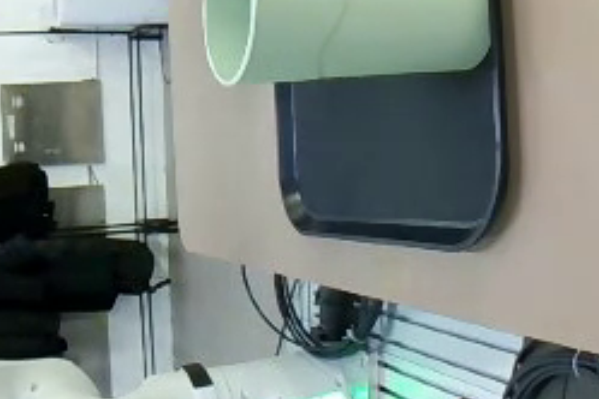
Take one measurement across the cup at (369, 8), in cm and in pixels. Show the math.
Physical size ≈ 17.0 cm
Edge pixels: (205, 8), (489, 8)
Apparent size = 489 - 205 = 284 px
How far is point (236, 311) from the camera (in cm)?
364.6
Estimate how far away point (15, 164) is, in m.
4.076
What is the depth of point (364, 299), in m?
0.982
